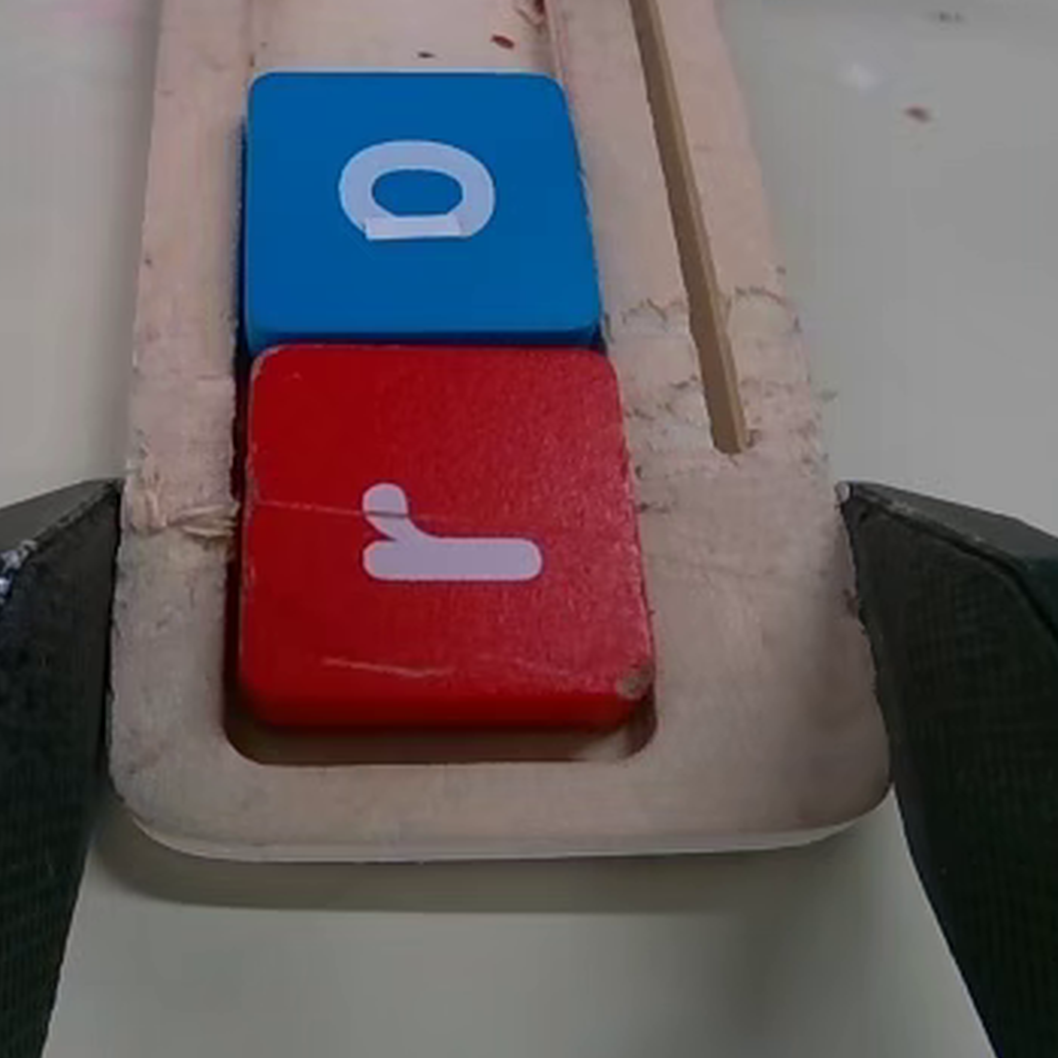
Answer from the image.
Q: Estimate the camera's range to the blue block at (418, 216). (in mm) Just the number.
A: 107
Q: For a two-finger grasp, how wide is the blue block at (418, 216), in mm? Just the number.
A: 31
